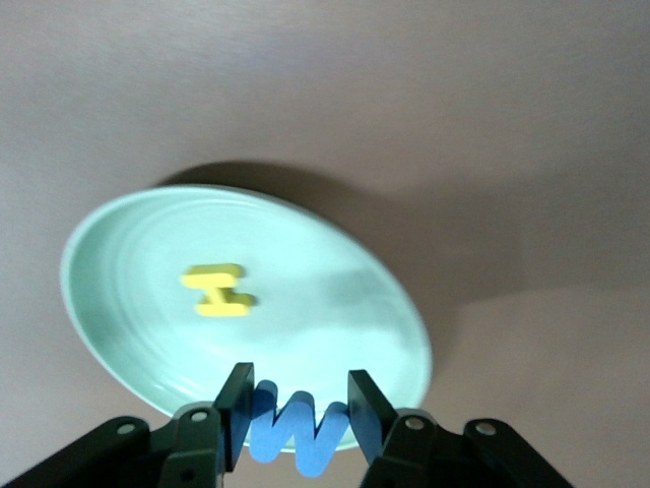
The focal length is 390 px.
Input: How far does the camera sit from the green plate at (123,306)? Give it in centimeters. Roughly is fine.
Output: 24
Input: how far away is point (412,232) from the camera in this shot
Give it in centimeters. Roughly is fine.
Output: 18
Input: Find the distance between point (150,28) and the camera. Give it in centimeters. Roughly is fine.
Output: 15
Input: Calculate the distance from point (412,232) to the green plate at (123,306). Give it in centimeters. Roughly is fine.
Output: 18
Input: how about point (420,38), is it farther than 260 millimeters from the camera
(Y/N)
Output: N.
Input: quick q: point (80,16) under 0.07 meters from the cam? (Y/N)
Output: N.
